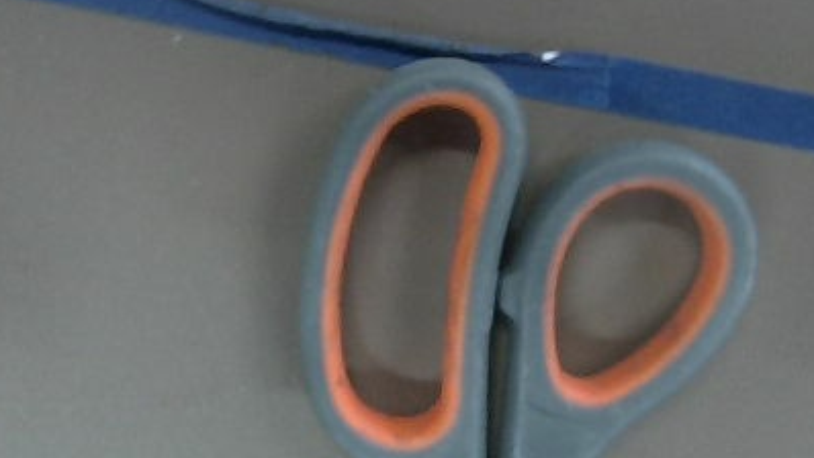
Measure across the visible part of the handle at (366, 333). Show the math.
Real span ≈ 3.4 cm
Edges: (300, 327), (487, 346)
Apparent span = √((487 - 300)² + (346 - 327)²) = 188 px
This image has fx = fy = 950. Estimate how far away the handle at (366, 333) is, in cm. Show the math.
Distance = focal length × real span / apparent span = 950 × 3.4 / 188 = 17.2 cm
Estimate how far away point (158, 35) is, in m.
0.16
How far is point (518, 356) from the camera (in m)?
0.17
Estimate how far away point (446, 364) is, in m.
0.17
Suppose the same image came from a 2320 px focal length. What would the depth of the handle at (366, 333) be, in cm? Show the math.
Distance = focal length × real span / apparent span = 2320 × 3.4 / 188 = 42.0 cm
